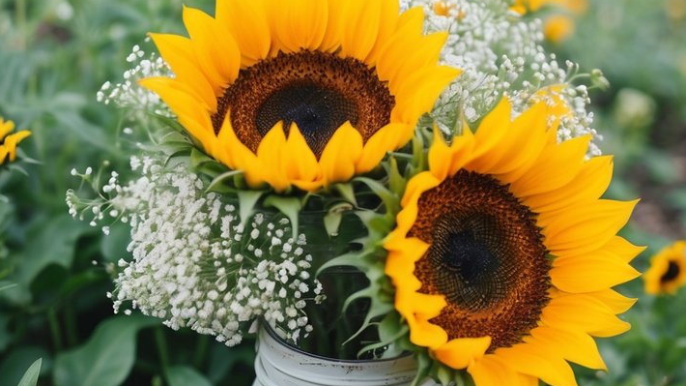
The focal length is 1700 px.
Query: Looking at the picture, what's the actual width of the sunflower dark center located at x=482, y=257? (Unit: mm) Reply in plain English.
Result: I'd say 82mm.
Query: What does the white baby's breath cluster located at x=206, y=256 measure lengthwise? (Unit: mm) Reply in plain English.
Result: That's around 114mm.
